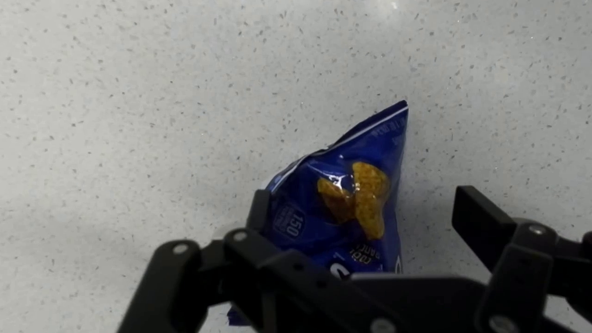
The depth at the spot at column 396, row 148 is 0.193 m.
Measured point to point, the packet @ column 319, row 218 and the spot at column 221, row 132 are 0.099 m apart.
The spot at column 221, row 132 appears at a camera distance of 0.233 m.
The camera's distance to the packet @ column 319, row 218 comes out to 0.178 m.
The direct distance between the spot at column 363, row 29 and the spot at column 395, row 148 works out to 0.081 m.
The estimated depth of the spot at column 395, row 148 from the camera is 0.192 m.
